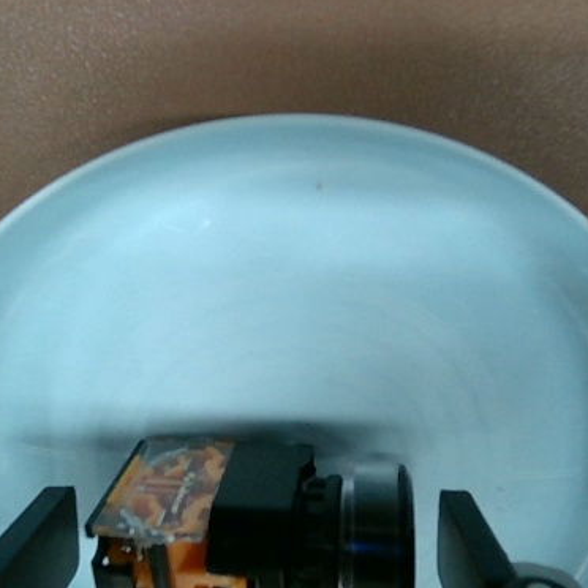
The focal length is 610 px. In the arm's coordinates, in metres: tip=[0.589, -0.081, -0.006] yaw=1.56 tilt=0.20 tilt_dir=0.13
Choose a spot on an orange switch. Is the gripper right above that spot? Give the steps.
Orange switch: pixel (244, 539)
Spot straight below the gripper: (257, 520)
Offset right in the image ~ -0.001 m
Offset up in the image ~ 0.023 m (as if seen from straight overhead; perspective puts the point's pixel below the landing spot)
Image right, in the arm's axes = (cos(yaw), sin(yaw)) = (cos(1.56), sin(1.56)) = (0.011, 1.000)
Image up, in the arm's axes = (-sin(yaw), cos(yaw)) = (-1.000, 0.011)
Move = offset right * image right + offset up * image up = -0.001 * (0.011, 1.000) + 0.023 * (-1.000, 0.011) = (-0.023, -0.001) m
Goal = tip + move = (0.589, -0.081) + (-0.023, -0.001) = (0.566, -0.082) m
Length of the move = sqrt((-0.023)**2 + (-0.001)**2) = 0.023 m
Lined up (within 0.02 m)? 0.023 >= 0.02, so no
